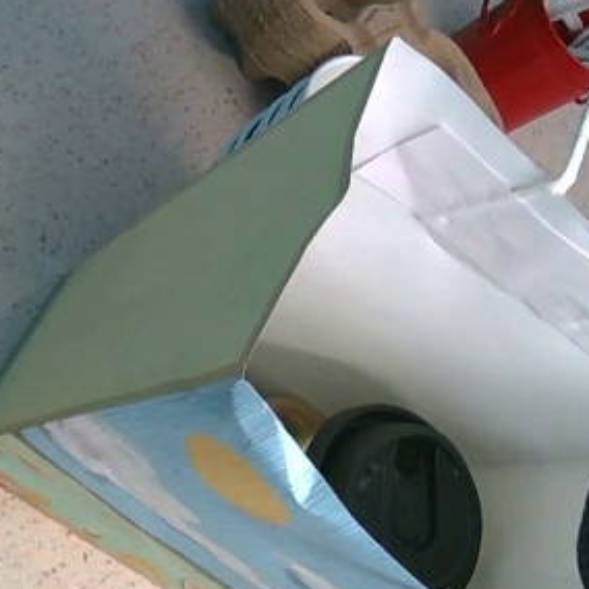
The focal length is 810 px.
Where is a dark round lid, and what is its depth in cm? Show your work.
Position in the image: (403, 480)
Endpoints: (339, 417), (478, 556)
Size in pixels = √((478 − 339)² + (556 − 417)²) = 197 px
True size ≈ 8.5 cm
Distance = focal length × true size / size in pixels = 810 × 8.5 / 197 = 34.9 cm
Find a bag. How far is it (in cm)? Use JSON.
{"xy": [380, 251], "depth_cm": 30.6}
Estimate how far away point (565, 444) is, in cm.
34.1
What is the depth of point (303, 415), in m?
0.426
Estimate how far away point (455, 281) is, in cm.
30.1
